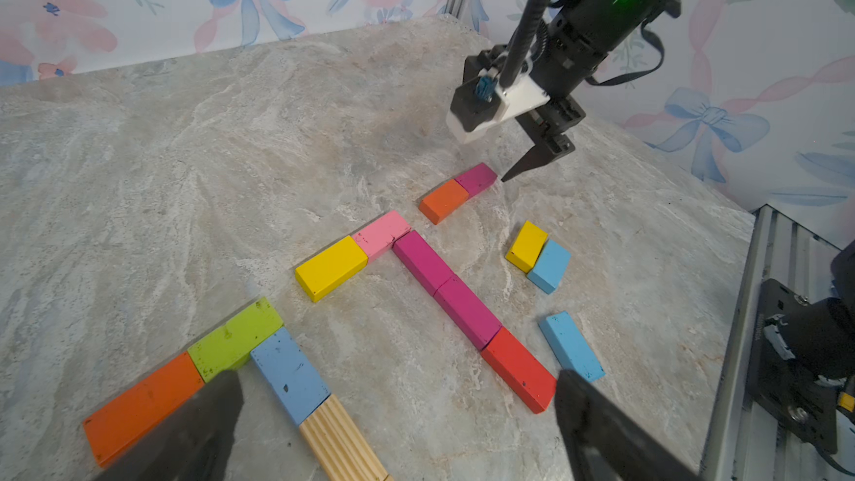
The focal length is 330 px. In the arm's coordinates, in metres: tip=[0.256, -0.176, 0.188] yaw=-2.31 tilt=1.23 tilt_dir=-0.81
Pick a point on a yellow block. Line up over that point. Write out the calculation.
Yellow block: pixel (339, 262)
Where the gripper would land: (349, 462)
Gap right in the picture ~ -0.025 m
Gap up in the picture ~ 0.137 m
Picture right, in the arm's axes = (cos(yaw), sin(yaw)) = (cos(-2.31), sin(-2.31)) = (-0.674, -0.739)
Picture up, in the arm's axes = (-sin(yaw), cos(yaw)) = (0.739, -0.674)
Move = gap right * picture right + gap up * picture up = -0.025 * (-0.674, -0.739) + 0.137 * (0.739, -0.674) = (0.118, -0.074) m
Target = tip + move = (0.256, -0.176) + (0.118, -0.074) = (0.374, -0.250) m
Length of the move = sqrt(0.118**2 + (-0.074)**2) = 0.139 m
Lined up before moving (within 0.02 m)? 0.139 >= 0.02, so no
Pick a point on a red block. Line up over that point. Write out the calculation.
Red block: pixel (511, 360)
Where the gripper would land: (349, 462)
Gap right in the picture ~ 0.131 m
Gap up in the picture ~ 0.068 m
Picture right, in the arm's axes = (cos(yaw), sin(yaw)) = (cos(-2.31), sin(-2.31)) = (-0.674, -0.739)
Picture up, in the arm's axes = (-sin(yaw), cos(yaw)) = (0.739, -0.674)
Move = gap right * picture right + gap up * picture up = 0.131 * (-0.674, -0.739) + 0.068 * (0.739, -0.674) = (-0.038, -0.143) m
Target = tip + move = (0.256, -0.176) + (-0.038, -0.143) = (0.218, -0.319) m
Length of the move = sqrt((-0.038)**2 + (-0.143)**2) = 0.148 m
Lined up before moving (within 0.02 m)? 0.148 >= 0.02, so no
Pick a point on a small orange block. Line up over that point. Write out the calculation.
Small orange block: pixel (450, 195)
Where the gripper would land: (349, 462)
Gap right in the picture ~ 0.094 m
Gap up in the picture ~ 0.240 m
Picture right, in the arm's axes = (cos(yaw), sin(yaw)) = (cos(-2.31), sin(-2.31)) = (-0.674, -0.739)
Picture up, in the arm's axes = (-sin(yaw), cos(yaw)) = (0.739, -0.674)
Move = gap right * picture right + gap up * picture up = 0.094 * (-0.674, -0.739) + 0.240 * (0.739, -0.674) = (0.114, -0.231) m
Target = tip + move = (0.256, -0.176) + (0.114, -0.231) = (0.370, -0.407) m
Length of the move = sqrt(0.114**2 + (-0.231)**2) = 0.258 m
Lined up before moving (within 0.02 m)? 0.258 >= 0.02, so no
